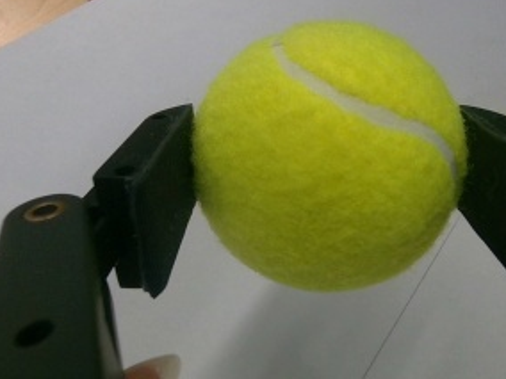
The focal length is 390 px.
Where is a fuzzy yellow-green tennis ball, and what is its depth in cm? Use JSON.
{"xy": [332, 152], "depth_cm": 6.4}
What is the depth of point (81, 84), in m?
0.245
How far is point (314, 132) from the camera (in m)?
0.064
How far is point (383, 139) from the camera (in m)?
0.064
